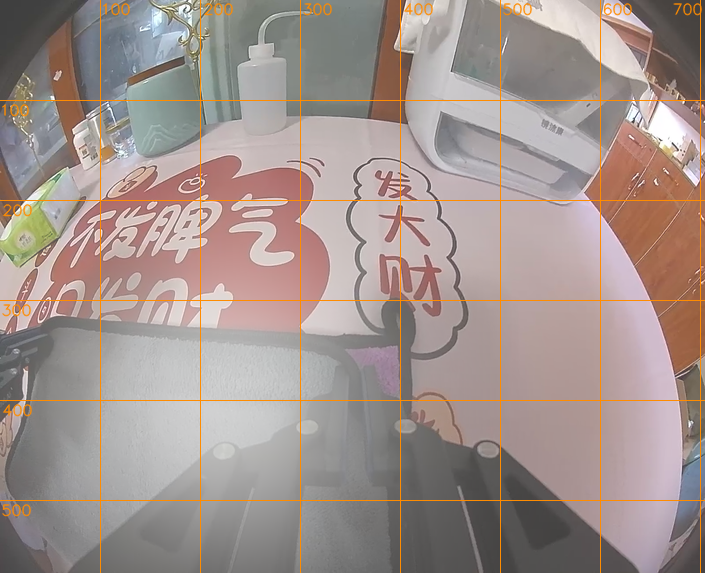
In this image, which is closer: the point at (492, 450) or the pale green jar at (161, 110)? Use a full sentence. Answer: Between the pale green jar at (161, 110) and the point at (492, 450), the nearer to the camera turns out to be the point at (492, 450).
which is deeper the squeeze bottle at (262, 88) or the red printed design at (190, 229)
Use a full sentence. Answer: Between the squeeze bottle at (262, 88) and the red printed design at (190, 229), the object deeper in the scene is the squeeze bottle.
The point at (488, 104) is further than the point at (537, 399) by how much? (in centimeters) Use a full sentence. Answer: The offset in depth of the point at (488, 104) relative to the point at (537, 399) is 3.4 cm.
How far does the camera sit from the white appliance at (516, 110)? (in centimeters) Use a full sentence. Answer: From the lens, the white appliance at (516, 110) is about 16.9 cm away.
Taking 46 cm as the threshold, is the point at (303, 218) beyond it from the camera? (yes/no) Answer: No.
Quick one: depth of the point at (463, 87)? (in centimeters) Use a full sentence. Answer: The z-distance from the camera to the point at (463, 87) is 16.6 cm.
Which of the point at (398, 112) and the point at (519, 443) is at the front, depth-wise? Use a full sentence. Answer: In the depth comparison of the point at (398, 112) and the point at (519, 443), the closer one is the point at (519, 443).
